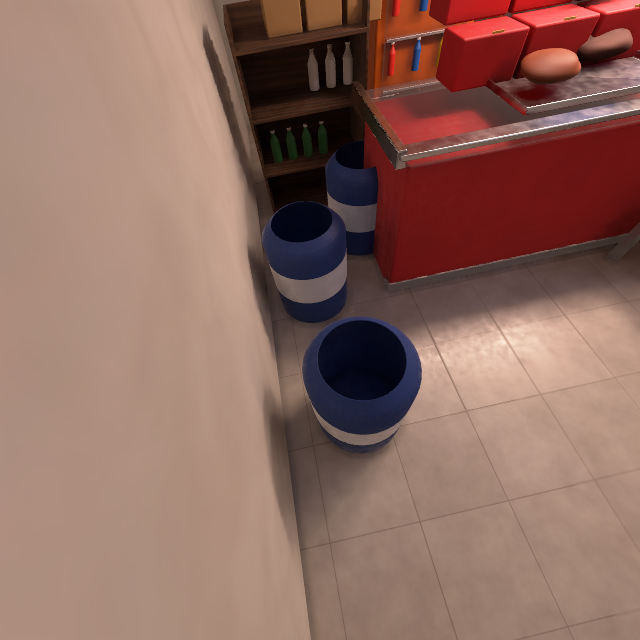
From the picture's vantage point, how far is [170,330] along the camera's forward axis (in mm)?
605

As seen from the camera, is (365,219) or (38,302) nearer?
(38,302)

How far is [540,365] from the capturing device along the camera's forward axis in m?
1.816

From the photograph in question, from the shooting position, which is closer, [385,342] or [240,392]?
[240,392]

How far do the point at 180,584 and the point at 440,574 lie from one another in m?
1.375

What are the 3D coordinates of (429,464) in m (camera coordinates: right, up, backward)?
(0.583, -0.769, -1.580)

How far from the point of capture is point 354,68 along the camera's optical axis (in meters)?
2.182

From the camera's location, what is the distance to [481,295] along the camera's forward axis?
213.2 cm

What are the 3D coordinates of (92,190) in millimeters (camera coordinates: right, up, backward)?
(-347, 197, -453)

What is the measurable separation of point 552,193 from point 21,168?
7.487ft

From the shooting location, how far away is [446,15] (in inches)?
59.43

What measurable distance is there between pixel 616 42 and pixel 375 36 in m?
1.659

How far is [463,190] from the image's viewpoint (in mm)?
1602

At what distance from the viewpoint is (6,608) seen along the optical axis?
23.6 centimetres

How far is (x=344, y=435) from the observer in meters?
1.316

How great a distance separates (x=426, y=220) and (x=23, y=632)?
75.12 inches

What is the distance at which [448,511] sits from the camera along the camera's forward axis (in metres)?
1.462

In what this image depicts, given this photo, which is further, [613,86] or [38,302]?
[613,86]

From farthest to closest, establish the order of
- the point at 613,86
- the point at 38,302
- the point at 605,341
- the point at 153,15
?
the point at 605,341 > the point at 613,86 > the point at 153,15 > the point at 38,302

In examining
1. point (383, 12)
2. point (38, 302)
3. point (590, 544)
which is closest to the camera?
point (38, 302)

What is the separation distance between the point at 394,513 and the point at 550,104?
209.5 cm

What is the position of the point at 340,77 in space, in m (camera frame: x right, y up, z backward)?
(0.162, 1.912, -2.341)

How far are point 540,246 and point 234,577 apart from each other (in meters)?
2.560
